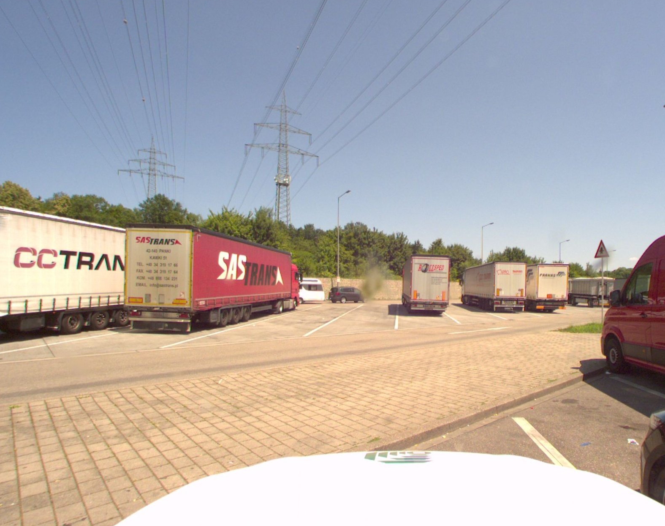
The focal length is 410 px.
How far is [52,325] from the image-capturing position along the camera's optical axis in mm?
15536

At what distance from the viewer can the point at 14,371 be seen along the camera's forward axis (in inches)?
375

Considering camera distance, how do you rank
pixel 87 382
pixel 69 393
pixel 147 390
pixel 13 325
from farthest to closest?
pixel 13 325
pixel 87 382
pixel 69 393
pixel 147 390

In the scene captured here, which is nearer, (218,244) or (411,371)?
(411,371)

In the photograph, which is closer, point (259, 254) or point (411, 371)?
point (411, 371)

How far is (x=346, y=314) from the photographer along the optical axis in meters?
26.8

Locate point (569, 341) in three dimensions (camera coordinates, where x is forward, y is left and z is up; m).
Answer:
(11.12, -7.08, -2.27)

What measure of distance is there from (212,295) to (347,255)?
122 ft

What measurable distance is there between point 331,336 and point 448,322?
9.15 meters

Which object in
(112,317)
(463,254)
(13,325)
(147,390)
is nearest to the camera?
(147,390)

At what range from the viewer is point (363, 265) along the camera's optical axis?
54.3 m

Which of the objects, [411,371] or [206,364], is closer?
[411,371]

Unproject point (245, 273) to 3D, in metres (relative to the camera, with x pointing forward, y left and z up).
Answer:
(21.00, 4.08, -0.59)

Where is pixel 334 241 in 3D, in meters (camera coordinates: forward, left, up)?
(56.32, -0.72, 2.86)

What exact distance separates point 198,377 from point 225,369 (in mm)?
1447

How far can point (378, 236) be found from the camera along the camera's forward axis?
5924 centimetres

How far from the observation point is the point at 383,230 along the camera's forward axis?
59.3 m

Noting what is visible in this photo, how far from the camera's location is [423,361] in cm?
830

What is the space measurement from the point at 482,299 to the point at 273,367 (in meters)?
30.9

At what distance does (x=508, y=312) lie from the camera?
1210 inches

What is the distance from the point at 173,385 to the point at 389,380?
3.31 metres

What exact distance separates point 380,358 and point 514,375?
2962 millimetres

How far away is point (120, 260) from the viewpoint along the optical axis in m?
18.5
